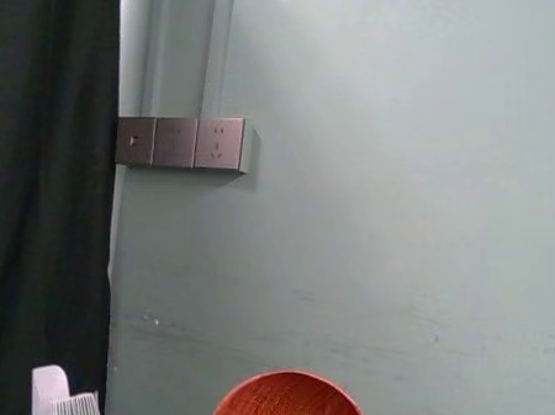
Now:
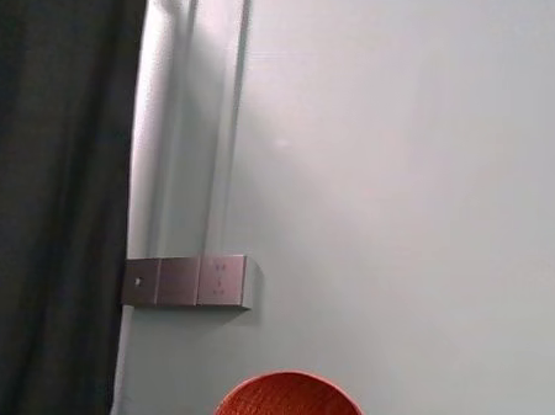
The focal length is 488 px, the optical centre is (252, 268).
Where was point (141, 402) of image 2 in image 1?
[136, 259]
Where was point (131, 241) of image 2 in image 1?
[123, 94]
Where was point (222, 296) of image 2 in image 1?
[220, 159]
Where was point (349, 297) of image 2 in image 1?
[345, 165]
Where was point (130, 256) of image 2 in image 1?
[122, 113]
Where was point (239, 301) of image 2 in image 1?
[237, 165]
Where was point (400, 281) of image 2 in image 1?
[396, 152]
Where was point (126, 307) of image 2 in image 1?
[119, 166]
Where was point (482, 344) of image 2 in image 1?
[466, 215]
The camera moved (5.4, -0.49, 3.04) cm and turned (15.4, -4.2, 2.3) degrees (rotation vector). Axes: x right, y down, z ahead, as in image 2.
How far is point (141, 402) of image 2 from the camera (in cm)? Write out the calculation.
Same point in image 1: (136, 259)
Lens distortion: small
Corrected for the turn = (136, 259) rotated by (-15.4, 4.2, -2.3) degrees = (173, 396)
Disparity in x = 173 - 141 = 32 px
Pixels from centre = 173 - 252 = -79 px
Depth = (focal length * move right - pixels from centre * move ahead) / disparity = (488 * 5.4 - (-79) * 3.04) / 32 = (2635.2 - (-240.16)) / 32 = 2875.36 / 32 = 89.9 cm
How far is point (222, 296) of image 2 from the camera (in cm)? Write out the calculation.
Same point in image 1: (220, 159)
Lens distortion: small
Corrected for the turn = (220, 159) rotated by (-15.4, 4.2, -2.3) degrees = (255, 293)
Disparity in x = 255 - 222 = 33 px
Pixels from centre = 255 - 252 = 3 px
Depth = (focal length * move right - pixels from centre * move ahead) / disparity = (488 * 5.4 - 3 * 3.04) / 33 = (2635.2 - 9.12) / 33 = 2626.08 / 33 = 79.6 cm
